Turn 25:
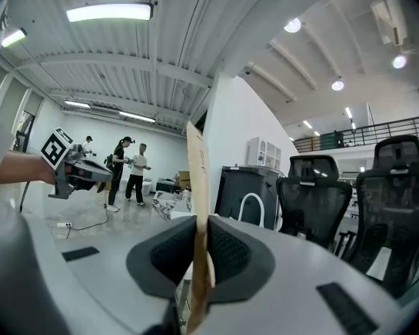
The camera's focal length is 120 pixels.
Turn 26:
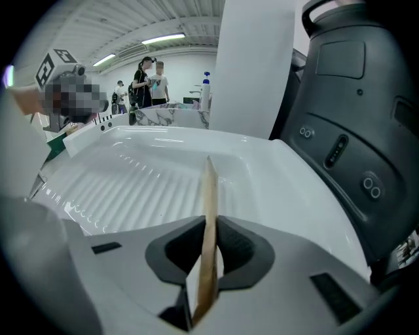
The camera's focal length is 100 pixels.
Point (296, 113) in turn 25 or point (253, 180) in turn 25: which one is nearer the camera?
point (253, 180) in turn 25
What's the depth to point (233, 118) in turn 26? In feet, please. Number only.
1.0
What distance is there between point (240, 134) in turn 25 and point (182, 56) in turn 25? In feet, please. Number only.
6.2
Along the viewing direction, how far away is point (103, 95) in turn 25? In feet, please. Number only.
7.8
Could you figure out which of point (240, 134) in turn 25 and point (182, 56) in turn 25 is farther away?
point (240, 134) in turn 25
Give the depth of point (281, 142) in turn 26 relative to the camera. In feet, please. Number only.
0.7
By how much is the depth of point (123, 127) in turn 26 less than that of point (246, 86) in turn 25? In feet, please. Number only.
8.0
